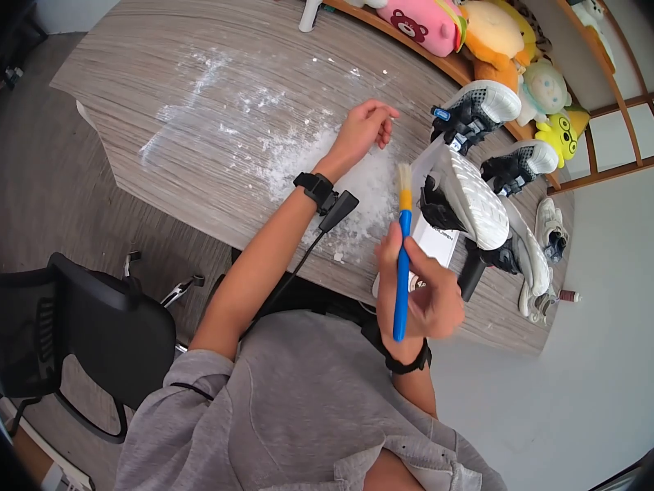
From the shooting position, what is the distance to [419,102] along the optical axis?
45.4 centimetres

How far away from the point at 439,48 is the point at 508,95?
27.8 centimetres

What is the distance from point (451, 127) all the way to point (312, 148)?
226 millimetres

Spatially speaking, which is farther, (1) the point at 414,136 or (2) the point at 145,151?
(1) the point at 414,136

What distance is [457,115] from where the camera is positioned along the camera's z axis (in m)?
0.287

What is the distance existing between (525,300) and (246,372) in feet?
2.328

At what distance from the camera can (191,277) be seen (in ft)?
3.280

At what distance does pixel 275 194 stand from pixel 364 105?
0.676 ft

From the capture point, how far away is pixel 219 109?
0.356 metres

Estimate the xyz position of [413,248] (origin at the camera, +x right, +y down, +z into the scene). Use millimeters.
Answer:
(73, 3, 205)

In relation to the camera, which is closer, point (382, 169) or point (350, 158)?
point (350, 158)

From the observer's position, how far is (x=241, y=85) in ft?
1.186

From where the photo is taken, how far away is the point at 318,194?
33.9cm

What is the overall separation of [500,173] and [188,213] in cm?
51.2

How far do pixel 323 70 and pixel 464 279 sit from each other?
1.673ft

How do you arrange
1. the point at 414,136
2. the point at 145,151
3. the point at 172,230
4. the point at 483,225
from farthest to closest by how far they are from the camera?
the point at 172,230
the point at 414,136
the point at 145,151
the point at 483,225

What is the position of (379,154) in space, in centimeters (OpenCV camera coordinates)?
(9.5, -16.5, 42.9)

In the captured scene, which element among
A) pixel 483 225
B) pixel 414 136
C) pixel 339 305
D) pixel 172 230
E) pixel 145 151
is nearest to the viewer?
pixel 483 225

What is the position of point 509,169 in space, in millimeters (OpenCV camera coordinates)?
(297, -123, 317)

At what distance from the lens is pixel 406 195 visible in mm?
227

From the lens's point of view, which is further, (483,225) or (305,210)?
(305,210)

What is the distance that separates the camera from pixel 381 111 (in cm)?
34.7

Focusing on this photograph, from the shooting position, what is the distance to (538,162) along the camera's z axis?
26.9cm
